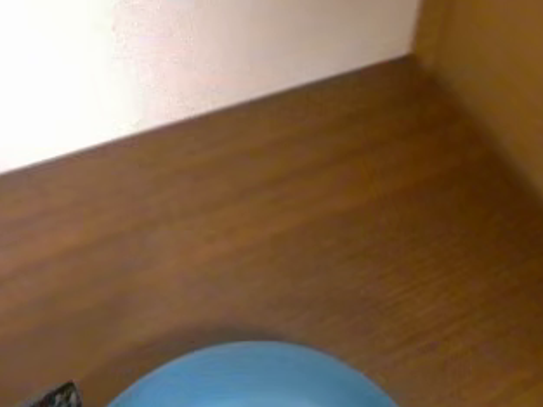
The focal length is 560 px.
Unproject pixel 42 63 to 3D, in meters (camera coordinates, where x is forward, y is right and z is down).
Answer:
(0.423, -0.158, -0.099)

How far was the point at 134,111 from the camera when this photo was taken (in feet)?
1.592

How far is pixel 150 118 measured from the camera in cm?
49.6

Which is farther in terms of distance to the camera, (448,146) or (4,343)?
(448,146)

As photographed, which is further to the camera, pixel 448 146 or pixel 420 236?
pixel 448 146

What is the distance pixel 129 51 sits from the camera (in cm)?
44.0

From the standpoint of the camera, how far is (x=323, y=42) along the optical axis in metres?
0.503

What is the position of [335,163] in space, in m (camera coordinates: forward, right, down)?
(0.474, 0.055, -0.034)

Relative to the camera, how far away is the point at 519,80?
436 millimetres

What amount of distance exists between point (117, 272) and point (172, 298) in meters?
0.047

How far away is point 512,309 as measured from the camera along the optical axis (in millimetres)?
386

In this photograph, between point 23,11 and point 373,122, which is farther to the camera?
point 373,122

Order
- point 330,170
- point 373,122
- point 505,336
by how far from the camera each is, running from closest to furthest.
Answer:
1. point 505,336
2. point 330,170
3. point 373,122

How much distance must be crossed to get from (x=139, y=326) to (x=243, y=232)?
0.100 meters

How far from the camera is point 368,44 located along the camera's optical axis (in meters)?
0.527

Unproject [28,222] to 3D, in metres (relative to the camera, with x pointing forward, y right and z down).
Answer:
(0.451, -0.179, 0.014)

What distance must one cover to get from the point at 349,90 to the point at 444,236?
0.177 meters

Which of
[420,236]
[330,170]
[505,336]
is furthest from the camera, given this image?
[330,170]

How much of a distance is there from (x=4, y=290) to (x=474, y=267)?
335 millimetres

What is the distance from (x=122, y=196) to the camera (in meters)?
0.463

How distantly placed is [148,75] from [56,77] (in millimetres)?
66

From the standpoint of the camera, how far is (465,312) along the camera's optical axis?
0.387 meters

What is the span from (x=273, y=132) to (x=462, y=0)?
0.202 meters
